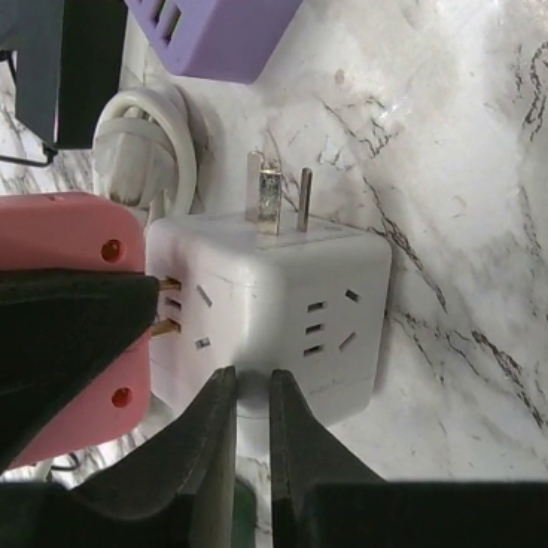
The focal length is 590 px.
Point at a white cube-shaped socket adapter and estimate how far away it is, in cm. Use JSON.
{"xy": [292, 301], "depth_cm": 14.7}
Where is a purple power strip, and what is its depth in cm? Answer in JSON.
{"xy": [212, 5], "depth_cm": 17.2}
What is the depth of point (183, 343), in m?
0.17
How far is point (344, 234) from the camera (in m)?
0.17
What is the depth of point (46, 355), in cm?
13.1
